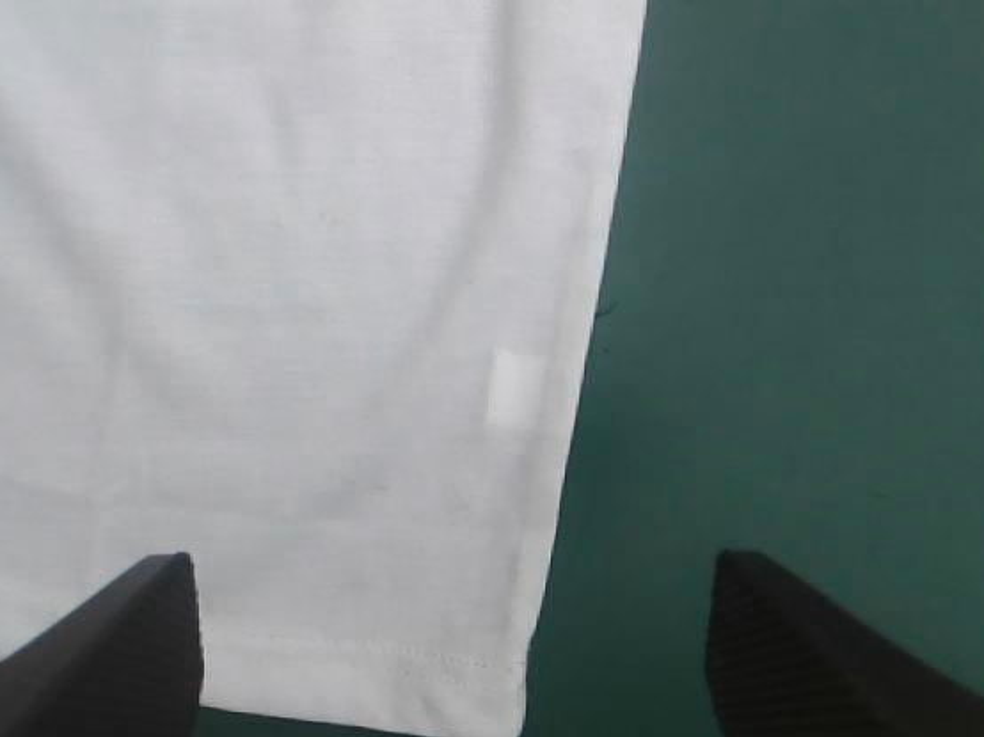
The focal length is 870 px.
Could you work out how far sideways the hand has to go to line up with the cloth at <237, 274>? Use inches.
It comes to 2.2in to the left.
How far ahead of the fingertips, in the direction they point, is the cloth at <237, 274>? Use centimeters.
The cloth at <237, 274>: 12.7cm.
